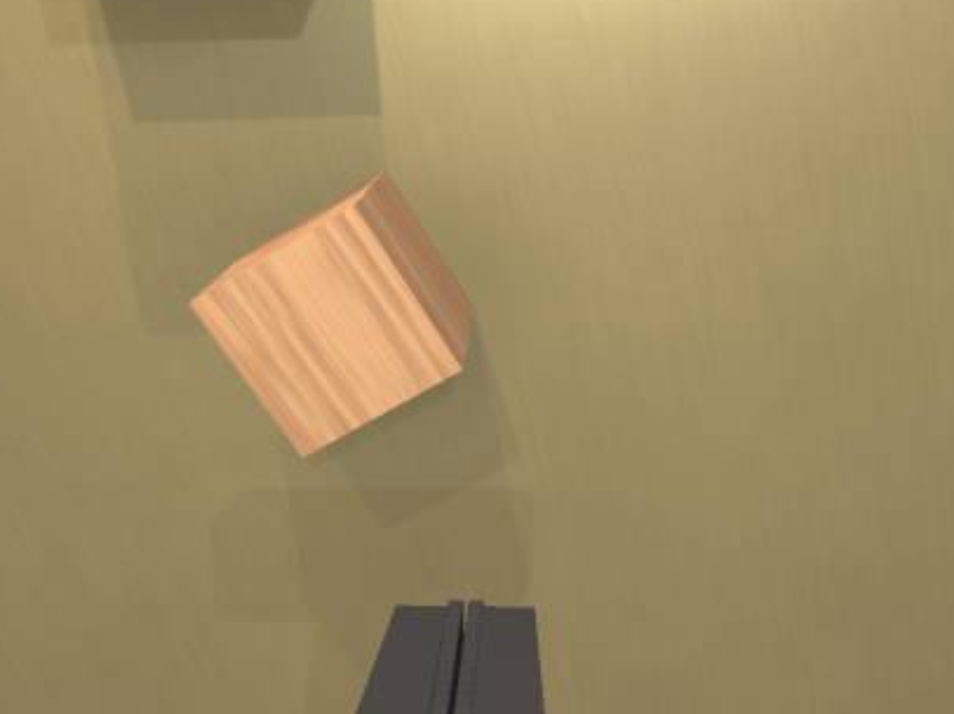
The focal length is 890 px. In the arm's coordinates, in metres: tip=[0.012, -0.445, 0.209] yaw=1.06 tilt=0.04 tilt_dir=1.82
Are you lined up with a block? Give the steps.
Block: pixel (339, 315)
Going straight down, the gripper lands at: (498, 298)
Gap right in the image ≈ -0.036 m
Gap up in the image ≈ 0.011 m
Image right, in the arm's axes = (cos(yaw), sin(yaw)) = (cos(1.06), sin(1.06)) = (0.489, 0.872)
Image up, in the arm's axes = (-sin(yaw), cos(yaw)) = (-0.872, 0.489)
Move = gap right × image right + gap up × image up = -0.036 × (0.489, 0.872) + 0.011 × (-0.872, 0.489) = (-0.027, -0.026) m
Target = tip + move = (0.012, -0.445) + (-0.027, -0.026) = (-0.015, -0.471) m
Length of the move = √((-0.027)² + (-0.026)²) = 0.037 m
Lined up (within 0.02 m)? 0.037 ≥ 0.02, so no
